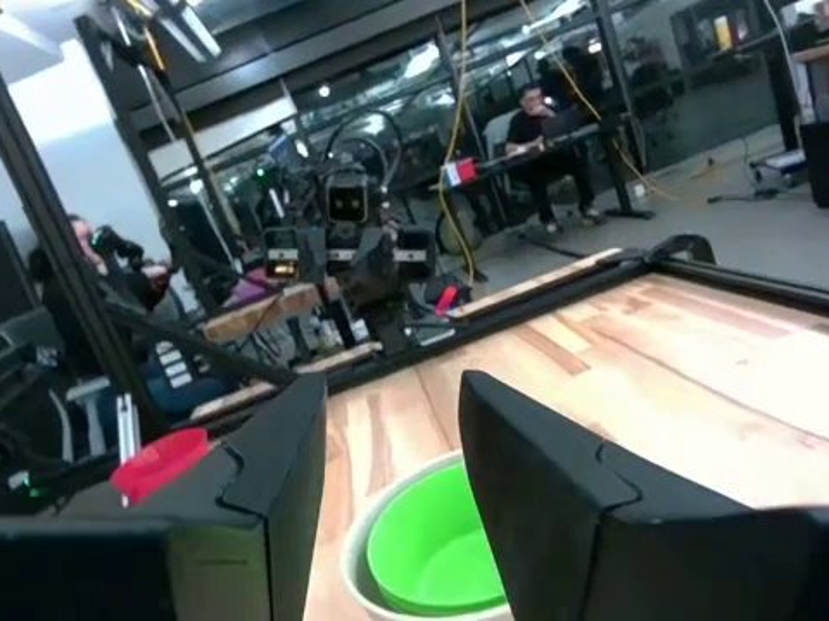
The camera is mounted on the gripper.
Is the green bowl at column 430, row 559 to your left, gripper-wise?
Answer: No
In the wrist-mounted camera's picture, how far above or below the tool's aim does the white bowl at column 358, row 578 appear? Roughly is fine.
Answer: The gripper-frame vertical offset from the gripper line to the white bowl at column 358, row 578 comes out to 18 centimeters down.
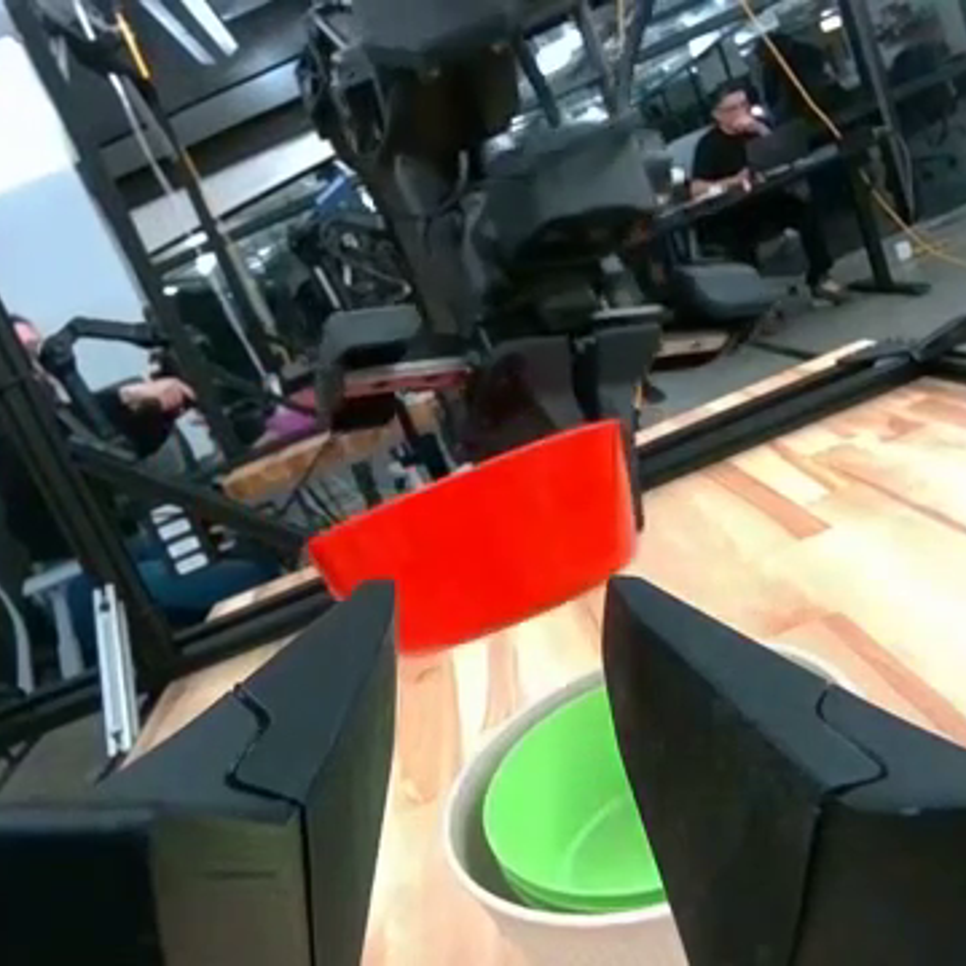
Is the bright green round plastic bowl at column 564, row 835 to your left, gripper-wise?
Answer: No
In the wrist-mounted camera's picture, how far above or below the tool's aim does the bright green round plastic bowl at column 564, row 835 appear? Roughly is fine.
Answer: The gripper-frame vertical offset from the gripper line to the bright green round plastic bowl at column 564, row 835 comes out to 19 centimeters down.
